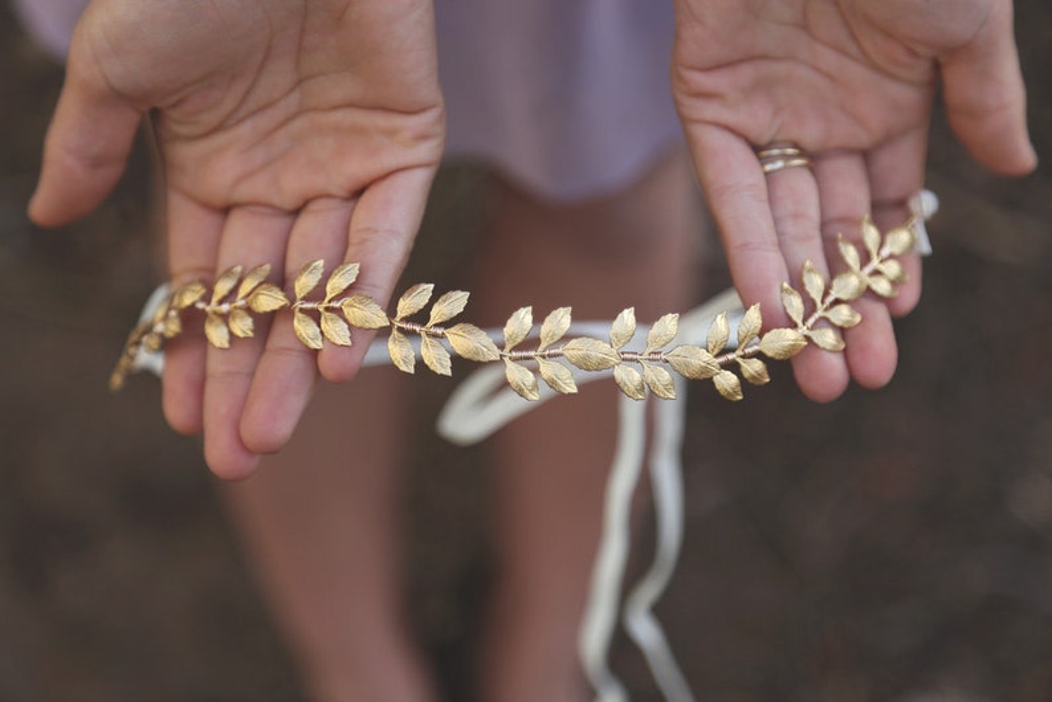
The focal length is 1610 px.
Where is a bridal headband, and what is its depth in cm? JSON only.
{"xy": [554, 352], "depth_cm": 48.7}
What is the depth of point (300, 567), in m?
0.66
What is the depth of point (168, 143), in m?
0.52
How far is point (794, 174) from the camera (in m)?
0.51
